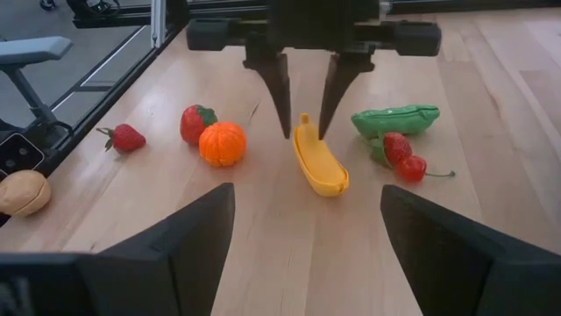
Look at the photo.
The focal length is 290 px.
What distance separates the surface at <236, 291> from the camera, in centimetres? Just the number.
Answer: 22.8
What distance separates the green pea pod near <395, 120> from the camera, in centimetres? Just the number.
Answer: 30.3
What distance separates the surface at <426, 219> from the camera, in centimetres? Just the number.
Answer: 8.0
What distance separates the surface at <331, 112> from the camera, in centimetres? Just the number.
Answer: 24.7
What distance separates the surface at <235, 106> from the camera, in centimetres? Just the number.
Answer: 40.0
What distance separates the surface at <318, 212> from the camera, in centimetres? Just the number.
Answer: 26.9
